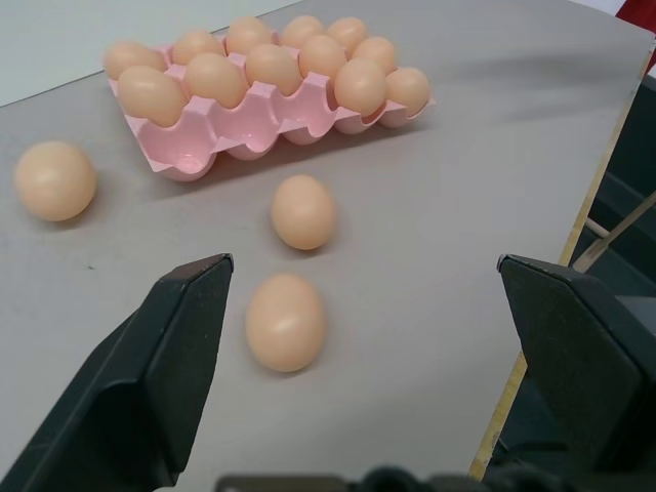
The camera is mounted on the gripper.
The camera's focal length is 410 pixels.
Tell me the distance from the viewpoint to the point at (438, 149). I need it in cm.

33.1 centimetres

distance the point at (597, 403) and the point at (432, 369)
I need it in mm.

145 millimetres

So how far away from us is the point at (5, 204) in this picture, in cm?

23.2 centimetres

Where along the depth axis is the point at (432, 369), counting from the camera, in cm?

20.7 centimetres

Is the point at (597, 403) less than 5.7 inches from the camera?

yes

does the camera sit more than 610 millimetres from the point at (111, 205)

no

